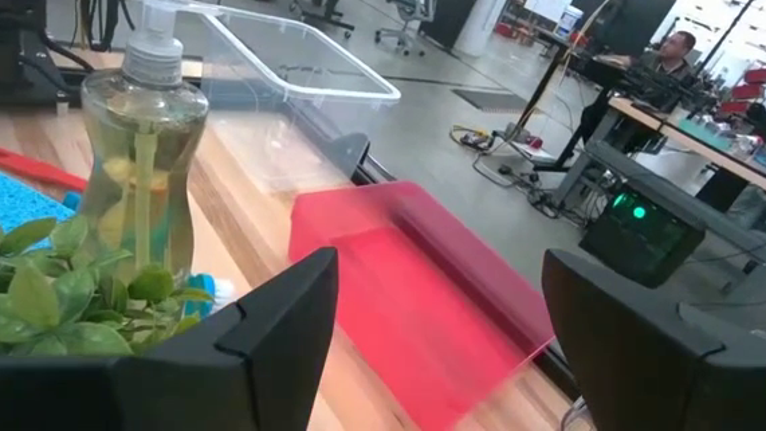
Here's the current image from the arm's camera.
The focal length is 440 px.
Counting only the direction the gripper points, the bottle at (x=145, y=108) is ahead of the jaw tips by 13.4 centimeters.
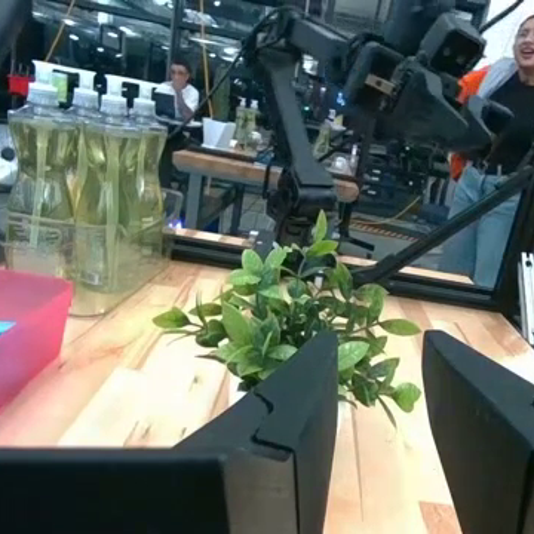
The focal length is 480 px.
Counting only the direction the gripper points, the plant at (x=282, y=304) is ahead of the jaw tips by 18.5 centimeters.
